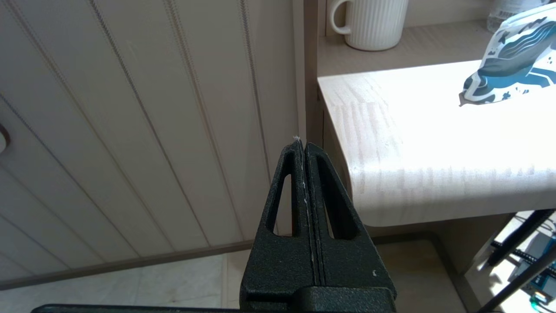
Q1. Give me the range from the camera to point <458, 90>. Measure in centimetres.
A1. Approximately 34.4 centimetres.

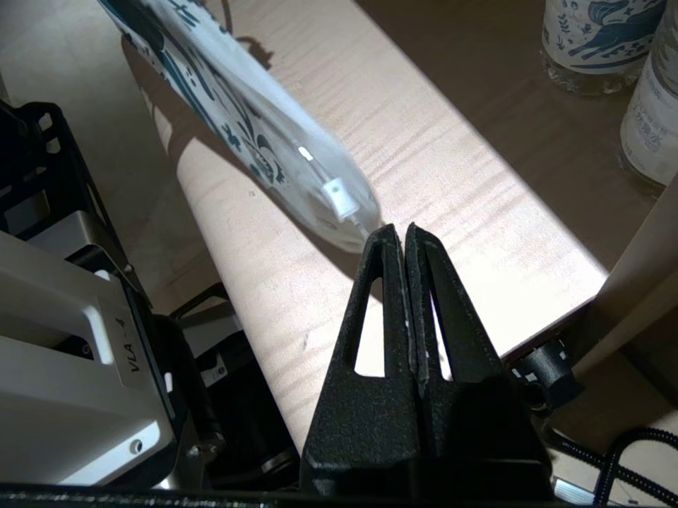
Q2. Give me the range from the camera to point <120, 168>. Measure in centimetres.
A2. Approximately 159.2 centimetres.

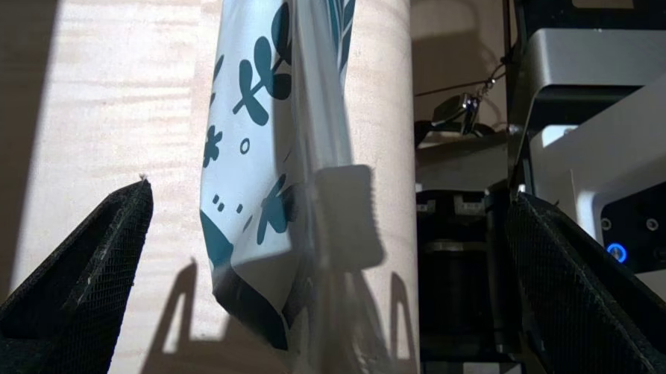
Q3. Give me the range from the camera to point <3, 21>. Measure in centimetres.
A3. Approximately 25.6 centimetres.

